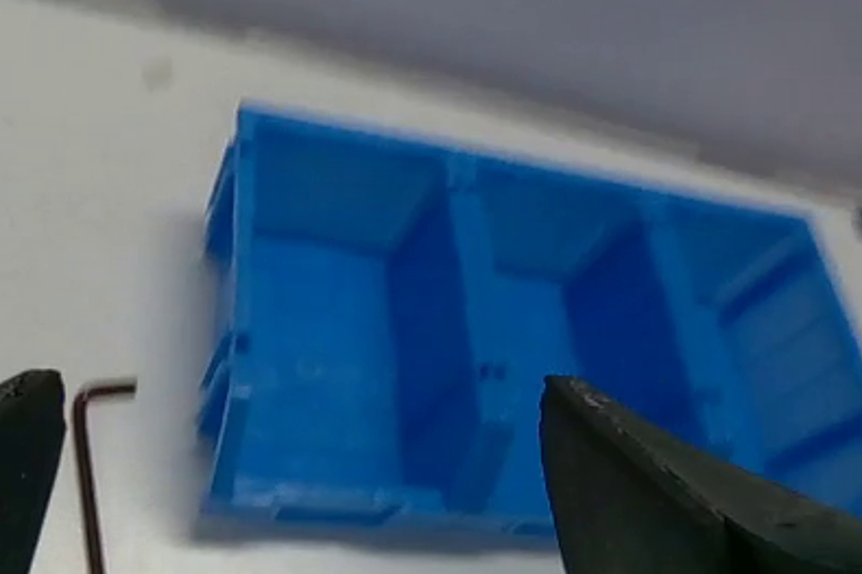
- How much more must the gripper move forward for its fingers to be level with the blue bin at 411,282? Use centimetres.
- Around 30.1 cm to go.
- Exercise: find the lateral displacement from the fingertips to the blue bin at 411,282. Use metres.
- Approximately 0.060 m right.
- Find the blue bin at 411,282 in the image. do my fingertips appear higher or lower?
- The fingertips are lower in the image.
